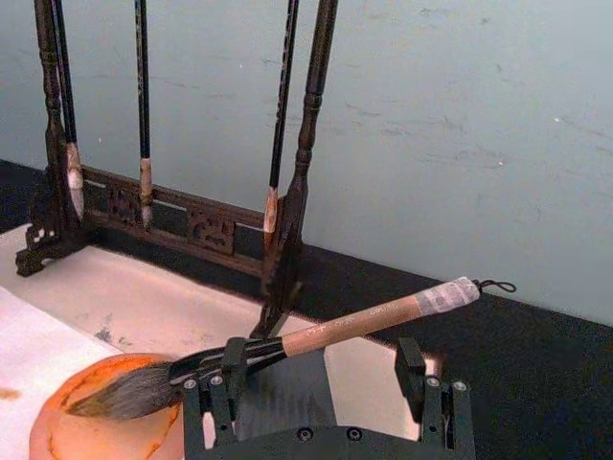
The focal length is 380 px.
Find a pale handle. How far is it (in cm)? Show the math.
Position in the image: (458, 292)
Endpoints: (284, 349), (476, 287)
Size in pixels = √((476 - 284)² + (349 - 287)²) = 202 px
Actual size ≈ 11.3 cm
Depth = focal length × actual size / size in pixels = 380 × 11.3 / 202 = 21.3 cm
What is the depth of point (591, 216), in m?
0.390
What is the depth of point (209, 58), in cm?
46.8
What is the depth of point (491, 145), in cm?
39.7
